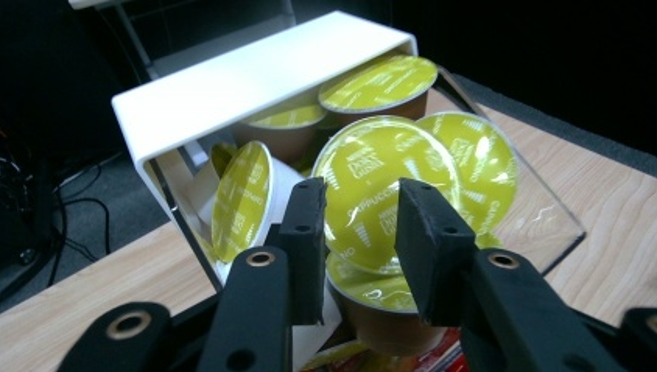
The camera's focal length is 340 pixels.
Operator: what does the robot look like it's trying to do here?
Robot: It looks like it's picking a coffee capsule out of, or placing one into, the white container.
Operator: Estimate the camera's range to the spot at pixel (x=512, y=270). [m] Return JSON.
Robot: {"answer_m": 0.065}
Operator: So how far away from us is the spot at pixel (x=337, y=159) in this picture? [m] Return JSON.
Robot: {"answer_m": 0.103}
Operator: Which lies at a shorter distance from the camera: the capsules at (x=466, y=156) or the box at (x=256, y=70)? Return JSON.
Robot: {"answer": "capsules"}
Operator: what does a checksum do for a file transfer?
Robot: It lets you check whether the data got corrupted by comparing a computed value before and after the transfer.
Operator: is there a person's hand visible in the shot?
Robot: No, no hand visible.
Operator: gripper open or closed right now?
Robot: The gripper is open, with a gap between its two black fingers.
